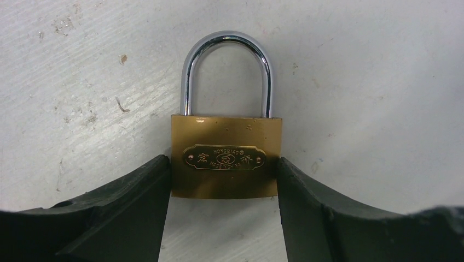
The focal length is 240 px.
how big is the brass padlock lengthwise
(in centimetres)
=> 10.1cm
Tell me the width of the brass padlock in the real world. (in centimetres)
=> 6.1cm
